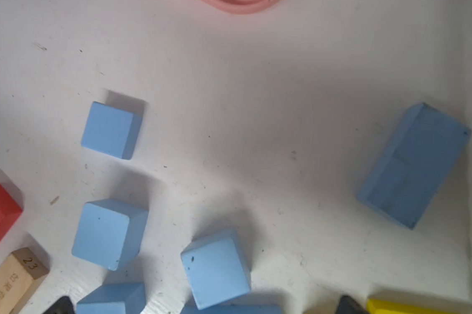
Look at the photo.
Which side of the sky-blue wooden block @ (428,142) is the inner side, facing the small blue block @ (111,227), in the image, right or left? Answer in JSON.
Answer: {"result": "left"}
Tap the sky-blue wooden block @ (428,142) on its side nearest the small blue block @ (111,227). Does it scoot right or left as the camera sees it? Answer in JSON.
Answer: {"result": "right"}
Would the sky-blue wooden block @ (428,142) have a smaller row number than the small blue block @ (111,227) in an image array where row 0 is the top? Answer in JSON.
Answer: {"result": "yes"}
